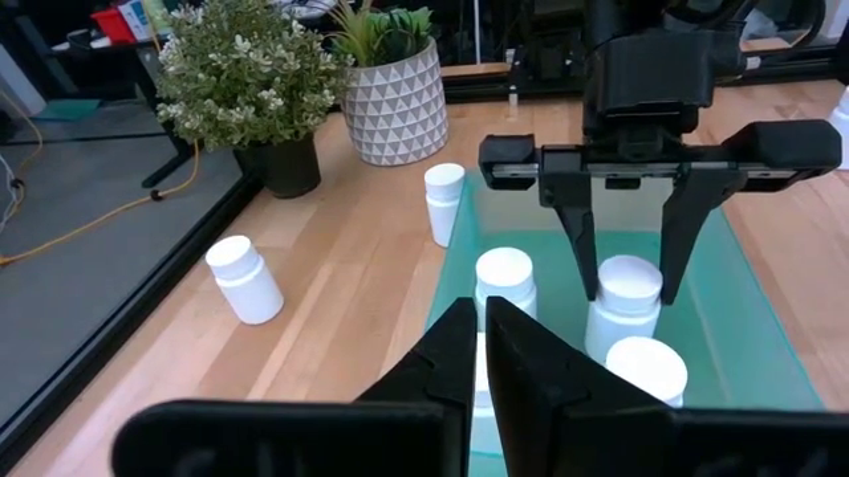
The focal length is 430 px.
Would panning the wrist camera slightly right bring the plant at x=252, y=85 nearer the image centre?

no

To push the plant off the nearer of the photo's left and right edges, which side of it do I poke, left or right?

right

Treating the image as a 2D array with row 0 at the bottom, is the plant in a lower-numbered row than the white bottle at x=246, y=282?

no

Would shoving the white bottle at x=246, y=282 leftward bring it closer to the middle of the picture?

no

